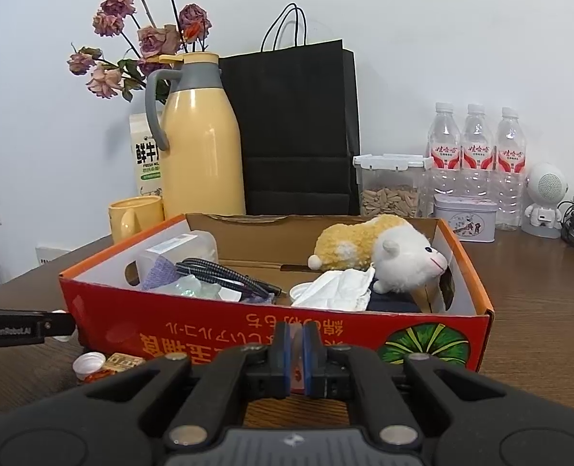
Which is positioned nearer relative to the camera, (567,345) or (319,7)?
(567,345)

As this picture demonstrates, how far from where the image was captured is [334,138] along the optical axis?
0.57 m

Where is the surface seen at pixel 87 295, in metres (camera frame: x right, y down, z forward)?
(-0.159, 0.049, 0.250)

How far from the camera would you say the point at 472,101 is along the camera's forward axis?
1.868 ft

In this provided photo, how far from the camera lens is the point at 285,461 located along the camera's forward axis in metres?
0.05

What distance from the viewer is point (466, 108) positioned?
575 mm

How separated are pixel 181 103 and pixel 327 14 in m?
0.35

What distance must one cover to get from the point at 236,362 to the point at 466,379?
0.190ft

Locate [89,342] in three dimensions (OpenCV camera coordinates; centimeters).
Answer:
(-17.6, 9.5, 27.2)

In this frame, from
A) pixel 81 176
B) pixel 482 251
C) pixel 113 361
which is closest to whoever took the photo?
pixel 113 361

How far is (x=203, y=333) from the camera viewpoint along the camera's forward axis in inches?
8.87

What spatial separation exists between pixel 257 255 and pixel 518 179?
0.47 meters

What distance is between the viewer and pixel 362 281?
26.3 centimetres

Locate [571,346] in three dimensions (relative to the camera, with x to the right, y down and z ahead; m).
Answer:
(0.249, 0.097, 0.227)

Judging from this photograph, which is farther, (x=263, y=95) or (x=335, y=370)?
(x=263, y=95)

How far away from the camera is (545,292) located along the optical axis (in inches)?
13.00

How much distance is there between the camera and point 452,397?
0.06 meters

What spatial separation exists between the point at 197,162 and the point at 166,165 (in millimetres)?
54

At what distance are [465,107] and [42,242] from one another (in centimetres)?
141.9

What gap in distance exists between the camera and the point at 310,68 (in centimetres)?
55.8

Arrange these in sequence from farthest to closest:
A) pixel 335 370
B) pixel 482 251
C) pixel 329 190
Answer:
pixel 329 190 → pixel 482 251 → pixel 335 370

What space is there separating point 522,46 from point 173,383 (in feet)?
2.43
